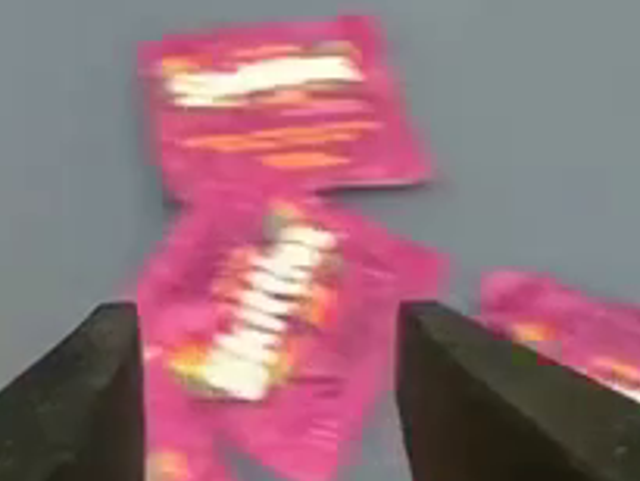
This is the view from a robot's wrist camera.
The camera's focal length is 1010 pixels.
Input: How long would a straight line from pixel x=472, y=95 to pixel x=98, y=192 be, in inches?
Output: 5.0 inches
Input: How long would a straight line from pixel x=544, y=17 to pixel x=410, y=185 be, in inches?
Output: 3.7 inches
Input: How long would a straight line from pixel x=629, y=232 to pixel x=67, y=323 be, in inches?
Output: 6.5 inches
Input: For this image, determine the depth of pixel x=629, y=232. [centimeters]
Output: 31.2 centimeters
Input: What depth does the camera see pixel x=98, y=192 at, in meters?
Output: 0.299 meters
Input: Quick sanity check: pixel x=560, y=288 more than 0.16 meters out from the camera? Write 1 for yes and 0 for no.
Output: 1
